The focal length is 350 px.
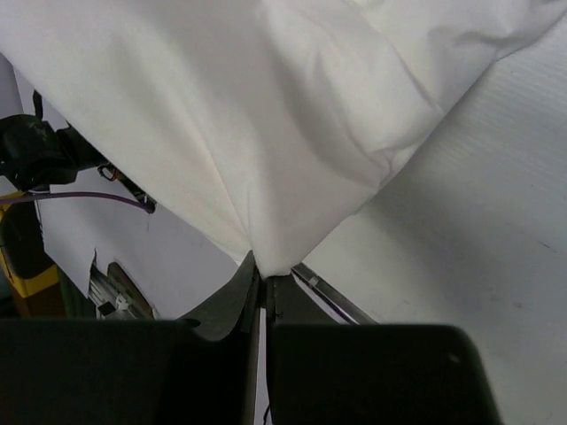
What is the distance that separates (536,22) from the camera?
7.25 inches

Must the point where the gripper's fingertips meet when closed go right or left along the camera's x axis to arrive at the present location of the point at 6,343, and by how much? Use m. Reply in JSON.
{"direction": "left", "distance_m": 0.020}

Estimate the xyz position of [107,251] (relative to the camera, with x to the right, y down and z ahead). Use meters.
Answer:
(-0.372, 0.070, 0.729)

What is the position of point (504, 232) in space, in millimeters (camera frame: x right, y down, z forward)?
(154, 10, 240)

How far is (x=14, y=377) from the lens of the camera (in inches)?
1.19

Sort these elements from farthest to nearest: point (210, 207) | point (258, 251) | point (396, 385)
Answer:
point (210, 207) → point (258, 251) → point (396, 385)

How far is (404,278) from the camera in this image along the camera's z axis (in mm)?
304

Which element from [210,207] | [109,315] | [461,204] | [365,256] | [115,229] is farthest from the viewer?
[109,315]

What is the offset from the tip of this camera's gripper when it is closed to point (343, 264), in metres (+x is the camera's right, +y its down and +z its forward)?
(0.065, 0.029, 0.193)

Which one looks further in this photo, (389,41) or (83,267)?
(83,267)

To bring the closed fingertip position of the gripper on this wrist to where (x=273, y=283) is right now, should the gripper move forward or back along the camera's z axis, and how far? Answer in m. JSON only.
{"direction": "back", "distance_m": 0.046}

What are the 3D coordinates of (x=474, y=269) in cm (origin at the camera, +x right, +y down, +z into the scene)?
(14.5, 3.9, 26.3)

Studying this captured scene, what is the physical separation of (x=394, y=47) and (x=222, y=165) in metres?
0.129

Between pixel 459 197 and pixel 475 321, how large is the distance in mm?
107

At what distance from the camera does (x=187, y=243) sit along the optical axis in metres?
0.505

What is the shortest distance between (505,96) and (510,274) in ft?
0.409

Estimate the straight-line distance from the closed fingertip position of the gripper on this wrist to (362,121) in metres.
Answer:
0.101

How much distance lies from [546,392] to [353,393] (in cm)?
32.9

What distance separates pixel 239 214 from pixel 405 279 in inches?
8.62

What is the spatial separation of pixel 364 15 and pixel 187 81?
0.400 feet

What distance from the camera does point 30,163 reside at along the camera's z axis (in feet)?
1.348

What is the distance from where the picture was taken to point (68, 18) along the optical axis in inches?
6.56

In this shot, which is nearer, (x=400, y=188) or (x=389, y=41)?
(x=389, y=41)

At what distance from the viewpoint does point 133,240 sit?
62.4 centimetres

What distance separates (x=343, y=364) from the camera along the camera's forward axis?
0.102 feet

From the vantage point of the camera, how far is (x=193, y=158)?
149 millimetres
